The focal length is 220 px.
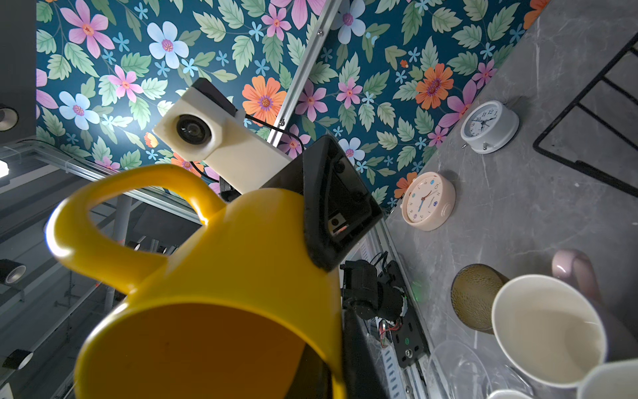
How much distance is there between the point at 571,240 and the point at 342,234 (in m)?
0.332

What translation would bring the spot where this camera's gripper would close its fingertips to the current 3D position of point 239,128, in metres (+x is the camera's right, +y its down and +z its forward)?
(-0.070, -0.096, 0.074)

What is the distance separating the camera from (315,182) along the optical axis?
122mm

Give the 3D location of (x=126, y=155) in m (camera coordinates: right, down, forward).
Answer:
(-0.592, -0.099, 0.636)

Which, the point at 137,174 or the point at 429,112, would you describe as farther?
the point at 429,112

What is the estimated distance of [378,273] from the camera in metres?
0.589

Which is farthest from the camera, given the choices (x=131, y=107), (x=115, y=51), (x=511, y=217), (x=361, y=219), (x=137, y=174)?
(x=131, y=107)

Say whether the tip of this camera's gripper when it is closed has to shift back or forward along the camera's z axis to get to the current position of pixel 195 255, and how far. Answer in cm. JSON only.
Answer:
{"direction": "back", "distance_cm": 2.4}

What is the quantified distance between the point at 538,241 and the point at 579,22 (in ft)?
1.221

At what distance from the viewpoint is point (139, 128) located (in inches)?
23.83

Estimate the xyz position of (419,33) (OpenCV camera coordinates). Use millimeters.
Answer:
(204, -357, 535)

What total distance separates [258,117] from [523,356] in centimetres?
64.3

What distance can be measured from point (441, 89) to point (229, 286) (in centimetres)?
68.0

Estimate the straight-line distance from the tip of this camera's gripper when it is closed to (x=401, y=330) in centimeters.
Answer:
42.5

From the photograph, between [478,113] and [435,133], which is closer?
[478,113]

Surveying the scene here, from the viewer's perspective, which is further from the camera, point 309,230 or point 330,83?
point 330,83

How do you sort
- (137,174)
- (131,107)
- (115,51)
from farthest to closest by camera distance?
1. (131,107)
2. (115,51)
3. (137,174)

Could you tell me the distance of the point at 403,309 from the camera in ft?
1.476

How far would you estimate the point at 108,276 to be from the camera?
2.67 inches

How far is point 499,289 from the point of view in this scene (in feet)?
0.835

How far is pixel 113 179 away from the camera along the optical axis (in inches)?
3.21

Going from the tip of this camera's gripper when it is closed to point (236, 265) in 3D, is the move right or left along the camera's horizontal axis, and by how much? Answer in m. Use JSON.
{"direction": "left", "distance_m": 0.028}

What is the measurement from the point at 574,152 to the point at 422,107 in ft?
1.166

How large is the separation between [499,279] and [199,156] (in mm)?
326

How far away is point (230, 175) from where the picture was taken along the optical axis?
0.744 ft

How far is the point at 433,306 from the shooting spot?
41.5 centimetres

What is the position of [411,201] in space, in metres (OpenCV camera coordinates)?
(0.190, 0.022, 0.549)
